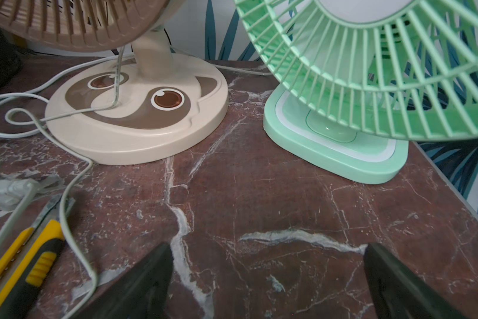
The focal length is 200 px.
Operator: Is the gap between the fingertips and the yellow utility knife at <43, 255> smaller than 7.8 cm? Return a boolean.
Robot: False
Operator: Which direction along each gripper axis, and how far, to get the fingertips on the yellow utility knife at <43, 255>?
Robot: 16.6 cm to the left, 4.8 cm down and 3.0 cm forward
